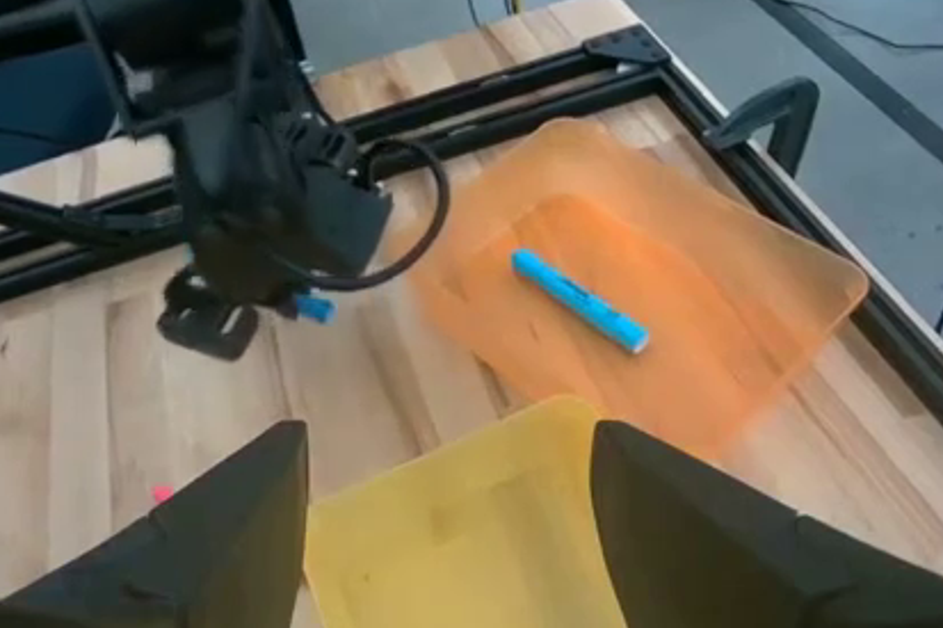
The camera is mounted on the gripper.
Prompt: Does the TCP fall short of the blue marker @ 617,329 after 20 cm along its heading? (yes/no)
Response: yes

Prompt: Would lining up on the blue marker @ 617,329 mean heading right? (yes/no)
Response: yes

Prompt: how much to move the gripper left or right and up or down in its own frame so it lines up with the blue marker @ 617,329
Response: right 14.9 cm / down 12.6 cm

